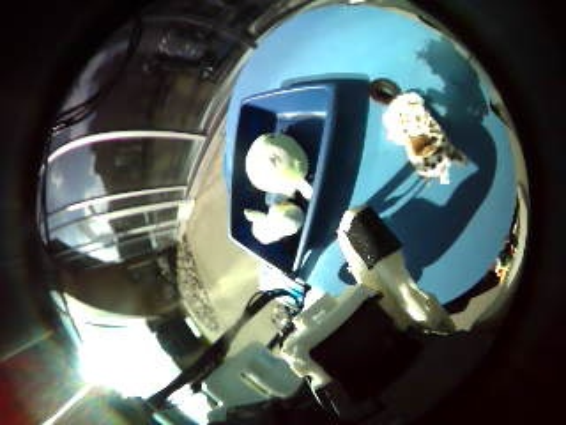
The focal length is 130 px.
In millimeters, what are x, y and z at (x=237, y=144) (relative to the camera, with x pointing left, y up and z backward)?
(114, 164, -314)

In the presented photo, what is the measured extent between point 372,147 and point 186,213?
11.161 feet

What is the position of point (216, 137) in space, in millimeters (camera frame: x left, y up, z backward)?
(888, 961, -1565)

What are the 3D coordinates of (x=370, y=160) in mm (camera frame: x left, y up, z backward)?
(-181, 100, -237)

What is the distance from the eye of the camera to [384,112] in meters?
0.193

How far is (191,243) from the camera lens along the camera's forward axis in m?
3.098

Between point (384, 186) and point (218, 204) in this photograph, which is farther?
point (218, 204)

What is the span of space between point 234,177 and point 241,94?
352mm

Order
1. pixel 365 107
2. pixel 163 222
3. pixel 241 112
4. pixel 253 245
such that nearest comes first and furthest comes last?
1. pixel 365 107
2. pixel 241 112
3. pixel 253 245
4. pixel 163 222

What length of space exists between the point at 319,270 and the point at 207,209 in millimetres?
2328

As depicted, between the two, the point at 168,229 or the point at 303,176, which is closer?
the point at 303,176

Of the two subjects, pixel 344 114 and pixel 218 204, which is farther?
pixel 218 204

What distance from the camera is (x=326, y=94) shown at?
18.8 centimetres

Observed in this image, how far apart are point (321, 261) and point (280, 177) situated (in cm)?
24.8

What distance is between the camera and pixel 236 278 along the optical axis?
2.068 meters

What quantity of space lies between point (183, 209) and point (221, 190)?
4.808ft

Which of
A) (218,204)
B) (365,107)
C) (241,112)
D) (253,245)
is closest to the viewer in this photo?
(365,107)

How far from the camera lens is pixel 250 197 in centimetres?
40.3

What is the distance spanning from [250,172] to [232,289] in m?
2.713

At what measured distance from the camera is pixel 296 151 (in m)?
0.251

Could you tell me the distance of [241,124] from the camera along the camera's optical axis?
0.298 metres

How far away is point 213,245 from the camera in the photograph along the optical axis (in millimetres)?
2313

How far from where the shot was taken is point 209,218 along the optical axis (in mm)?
2207
